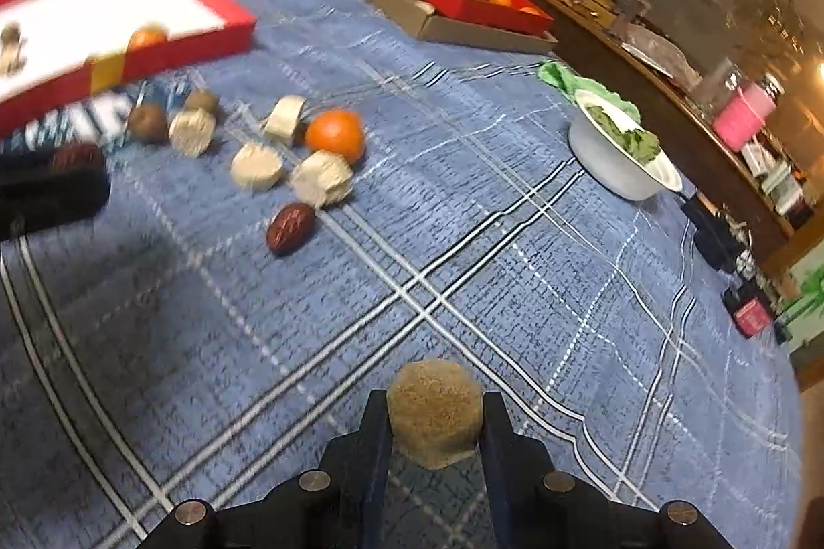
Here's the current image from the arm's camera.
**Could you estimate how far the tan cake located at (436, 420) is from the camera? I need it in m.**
0.101 metres, roughly.

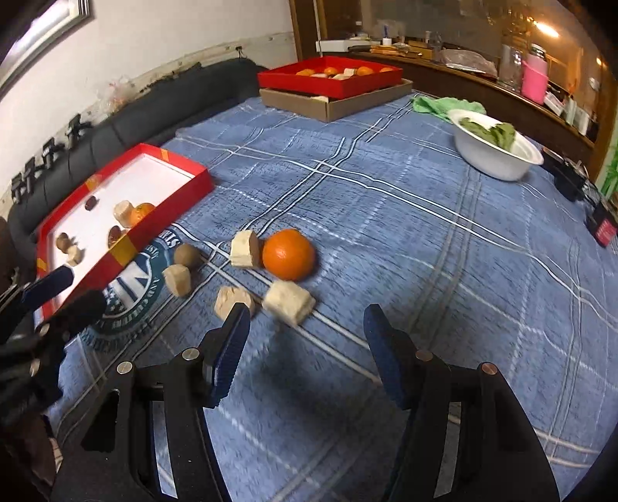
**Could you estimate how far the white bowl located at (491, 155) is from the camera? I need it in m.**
0.198 metres, roughly.

